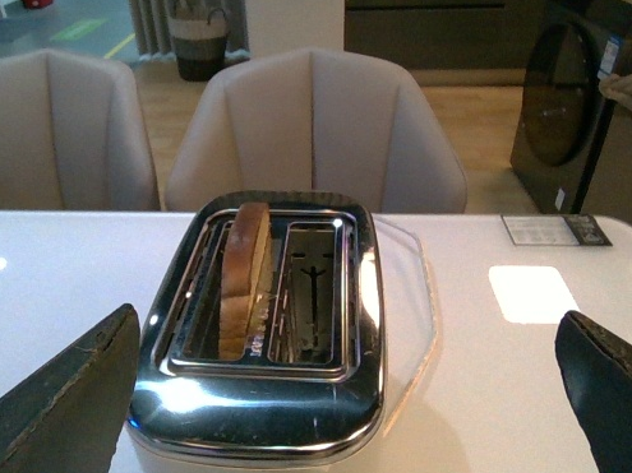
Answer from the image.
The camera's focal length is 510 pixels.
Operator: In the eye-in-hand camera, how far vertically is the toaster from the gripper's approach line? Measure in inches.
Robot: I'd say 6 inches down.
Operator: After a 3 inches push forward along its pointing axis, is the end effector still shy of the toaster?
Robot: Yes.
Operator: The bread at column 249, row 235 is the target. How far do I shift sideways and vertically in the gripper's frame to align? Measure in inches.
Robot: It's 2 inches left and 4 inches down in the gripper's frame.
